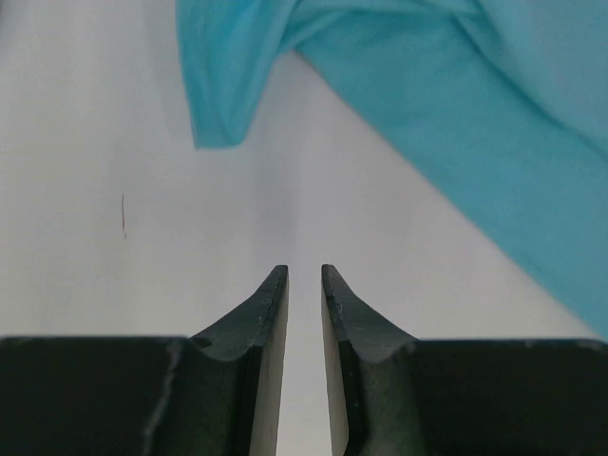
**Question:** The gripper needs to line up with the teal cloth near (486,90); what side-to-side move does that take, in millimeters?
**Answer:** Around 91mm to the right.

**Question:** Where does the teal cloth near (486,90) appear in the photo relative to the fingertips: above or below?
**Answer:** The teal cloth near (486,90) appears above the fingertips in the photo.

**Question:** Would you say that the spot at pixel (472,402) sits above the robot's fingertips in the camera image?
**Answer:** No.

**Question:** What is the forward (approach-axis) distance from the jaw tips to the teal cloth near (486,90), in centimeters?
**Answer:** 8.8cm ahead.

